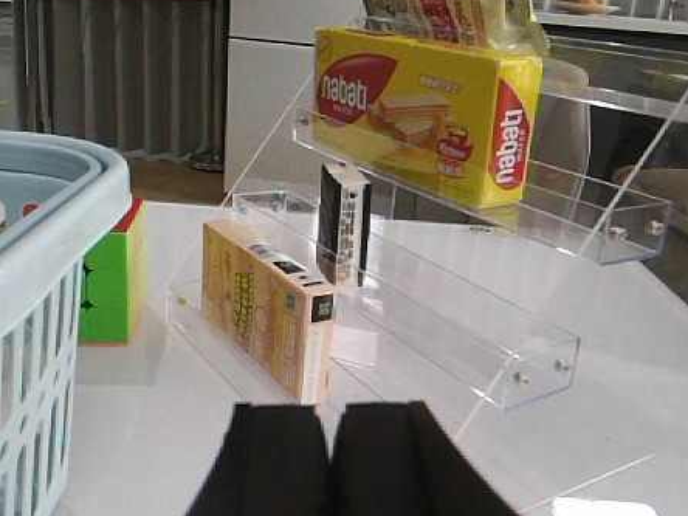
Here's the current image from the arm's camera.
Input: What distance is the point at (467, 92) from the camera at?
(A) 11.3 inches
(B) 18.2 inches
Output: (B) 18.2 inches
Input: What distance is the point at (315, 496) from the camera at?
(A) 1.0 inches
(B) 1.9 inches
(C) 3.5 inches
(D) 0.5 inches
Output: (C) 3.5 inches
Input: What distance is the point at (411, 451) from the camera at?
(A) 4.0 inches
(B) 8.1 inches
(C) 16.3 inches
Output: (A) 4.0 inches
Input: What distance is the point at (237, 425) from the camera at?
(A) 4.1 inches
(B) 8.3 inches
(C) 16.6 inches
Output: (A) 4.1 inches
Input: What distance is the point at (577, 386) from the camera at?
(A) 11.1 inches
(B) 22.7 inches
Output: (B) 22.7 inches
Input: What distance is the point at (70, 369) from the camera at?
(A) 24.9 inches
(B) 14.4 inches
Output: (B) 14.4 inches
